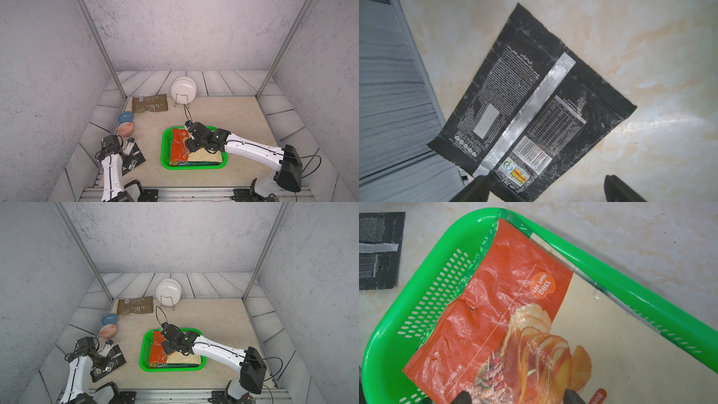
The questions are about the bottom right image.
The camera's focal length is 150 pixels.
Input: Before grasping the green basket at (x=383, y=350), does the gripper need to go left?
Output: Yes.
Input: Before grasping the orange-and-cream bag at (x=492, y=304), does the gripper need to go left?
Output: Yes.
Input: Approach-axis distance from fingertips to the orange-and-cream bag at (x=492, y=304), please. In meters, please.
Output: Approx. 0.082m.
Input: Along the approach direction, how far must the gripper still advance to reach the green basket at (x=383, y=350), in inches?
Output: Approx. 2.8in.
